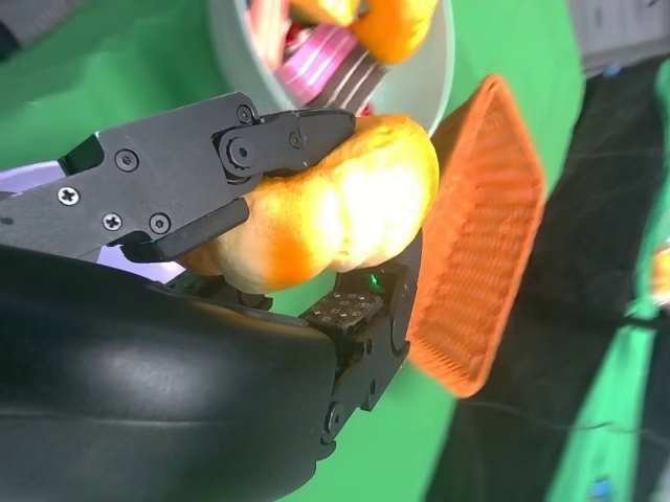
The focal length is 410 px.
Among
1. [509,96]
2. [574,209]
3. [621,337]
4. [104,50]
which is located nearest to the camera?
[104,50]

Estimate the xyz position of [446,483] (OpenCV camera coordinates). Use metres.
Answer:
(0.207, 0.454, 0.782)

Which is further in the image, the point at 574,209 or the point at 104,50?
the point at 574,209

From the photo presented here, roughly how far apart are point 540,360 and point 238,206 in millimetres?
859

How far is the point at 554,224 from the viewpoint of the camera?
96.1cm

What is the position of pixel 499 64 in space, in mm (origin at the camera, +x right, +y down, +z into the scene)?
(222, -258, 560)

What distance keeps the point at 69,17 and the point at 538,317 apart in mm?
898

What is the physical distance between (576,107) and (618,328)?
428 millimetres

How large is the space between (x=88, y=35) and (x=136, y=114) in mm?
53

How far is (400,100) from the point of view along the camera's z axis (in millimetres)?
348

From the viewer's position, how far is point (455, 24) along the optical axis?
485 millimetres

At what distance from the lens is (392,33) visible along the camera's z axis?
11.90 inches

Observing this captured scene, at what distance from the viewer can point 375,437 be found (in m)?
0.43

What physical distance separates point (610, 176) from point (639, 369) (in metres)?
0.43

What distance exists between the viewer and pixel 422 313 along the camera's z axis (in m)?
0.46

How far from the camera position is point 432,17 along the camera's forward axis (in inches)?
12.84

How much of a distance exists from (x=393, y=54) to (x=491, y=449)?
0.74 metres

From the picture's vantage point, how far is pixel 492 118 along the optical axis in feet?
1.43

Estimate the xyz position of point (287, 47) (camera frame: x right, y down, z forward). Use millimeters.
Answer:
(-38, -149, 296)

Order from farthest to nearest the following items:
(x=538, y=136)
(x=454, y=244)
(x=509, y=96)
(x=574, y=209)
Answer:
(x=574, y=209), (x=538, y=136), (x=454, y=244), (x=509, y=96)

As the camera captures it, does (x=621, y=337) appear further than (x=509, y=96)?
Yes

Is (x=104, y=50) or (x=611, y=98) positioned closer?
(x=104, y=50)

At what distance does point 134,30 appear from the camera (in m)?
0.26
